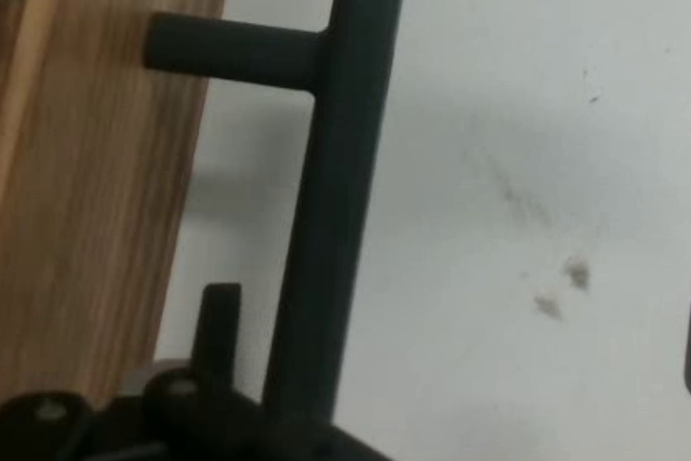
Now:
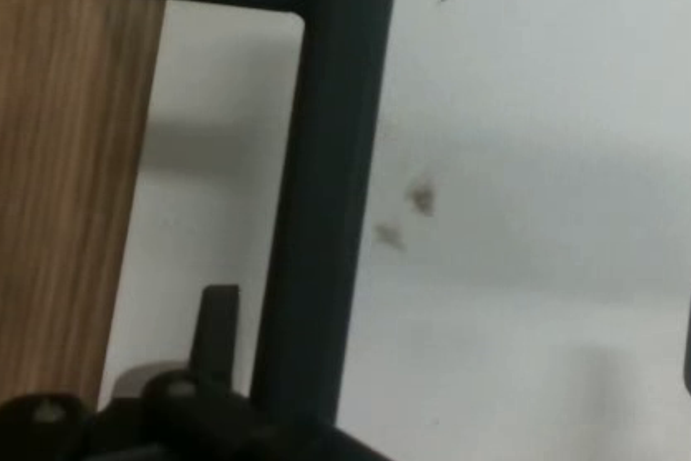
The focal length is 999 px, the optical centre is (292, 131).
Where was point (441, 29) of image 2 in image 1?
[593, 124]
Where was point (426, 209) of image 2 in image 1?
[581, 285]
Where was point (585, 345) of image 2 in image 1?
out of view
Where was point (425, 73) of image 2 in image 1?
[579, 163]
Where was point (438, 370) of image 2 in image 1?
[592, 430]
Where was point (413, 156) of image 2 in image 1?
[568, 237]
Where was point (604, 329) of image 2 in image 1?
out of view
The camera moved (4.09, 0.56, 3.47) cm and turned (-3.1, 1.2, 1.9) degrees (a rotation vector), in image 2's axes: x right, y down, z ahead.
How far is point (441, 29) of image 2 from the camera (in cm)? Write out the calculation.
In image 1: (593, 124)
Lens distortion: small
With the camera's turn undone = (593, 124) rotated by (3.1, -1.2, -1.9) degrees = (570, 60)
Disparity in x = 570 - 441 = 129 px
Pixels from centre = 570 - 292 = 278 px
Depth = (focal length * move right - pixels from centre * move ahead) / disparity = (999 * 4.09 - 278 * 3.47) / 129 = (4085.91 - 964.66) / 129 = 3121.25 / 129 = 24.2 cm
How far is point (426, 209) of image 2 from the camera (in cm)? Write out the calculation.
In image 1: (581, 285)
Lens distortion: small
With the camera's turn undone = (581, 285) rotated by (3.1, -1.2, -1.9) degrees = (561, 220)
Disparity in x = 561 - 426 = 135 px
Pixels from centre = 561 - 292 = 269 px
Depth = (focal length * move right - pixels from centre * move ahead) / disparity = (999 * 4.09 - 269 * 3.47) / 135 = (4085.91 - 933.43) / 135 = 3152.48 / 135 = 23.4 cm
